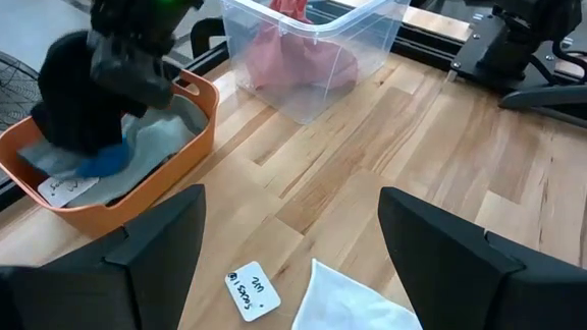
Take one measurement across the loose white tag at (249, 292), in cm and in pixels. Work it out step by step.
Physical span ≈ 3.6 cm
Edges: (233, 301), (269, 282)
Span in pixels = √((269 - 233)² + (301 - 282)²) = 41 px
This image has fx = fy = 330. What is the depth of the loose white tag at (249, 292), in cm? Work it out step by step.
Distance = focal length · physical span / span in pixels = 330 · 3.6 / 41 = 29.0 cm
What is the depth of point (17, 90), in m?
1.285
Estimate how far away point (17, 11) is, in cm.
252.2
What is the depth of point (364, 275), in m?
0.308
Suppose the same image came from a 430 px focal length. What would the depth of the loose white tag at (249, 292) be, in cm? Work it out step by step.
Distance = focal length · physical span / span in pixels = 430 · 3.6 / 41 = 37.8 cm
